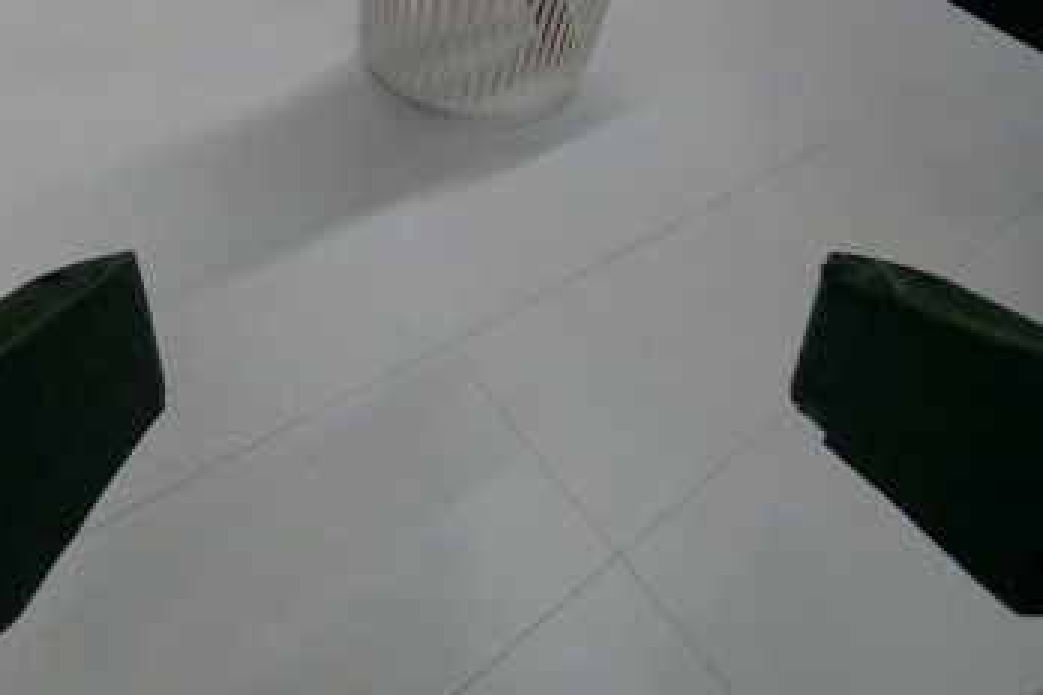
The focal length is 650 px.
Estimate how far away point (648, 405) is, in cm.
24.0
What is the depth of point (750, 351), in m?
0.264
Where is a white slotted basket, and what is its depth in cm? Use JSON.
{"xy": [478, 43], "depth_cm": 28.4}
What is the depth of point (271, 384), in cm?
21.9
